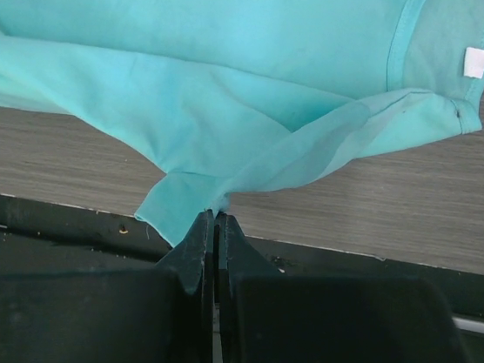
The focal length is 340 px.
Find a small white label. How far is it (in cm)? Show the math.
Position in the image: (476, 59)
Edge pixels: (473, 76), (478, 49)
Size in the image = √((478 - 473)² + (76 - 49)²) = 27 px
Actual size ≈ 2.3 cm
Distance from the camera = focal length × actual size / size in the image = 340 × 2.3 / 27 = 29.0 cm
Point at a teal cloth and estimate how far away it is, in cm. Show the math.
Position in the image: (245, 83)
Edge pixels: (31, 110), (478, 110)
Size in the image = 478 - 31 = 447 px
Actual size ≈ 42.5 cm
Distance from the camera = focal length × actual size / size in the image = 340 × 42.5 / 447 = 32.3 cm
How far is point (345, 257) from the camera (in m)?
0.323
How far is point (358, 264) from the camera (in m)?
0.322
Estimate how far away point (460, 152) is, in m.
0.299
